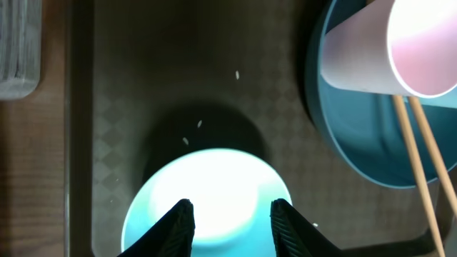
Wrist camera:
* **the chopstick located at <400, 108> along-axis offset from fingertips (millimeters):** 120
* **the chopstick located at <400, 108> L/R of the jaws:** right
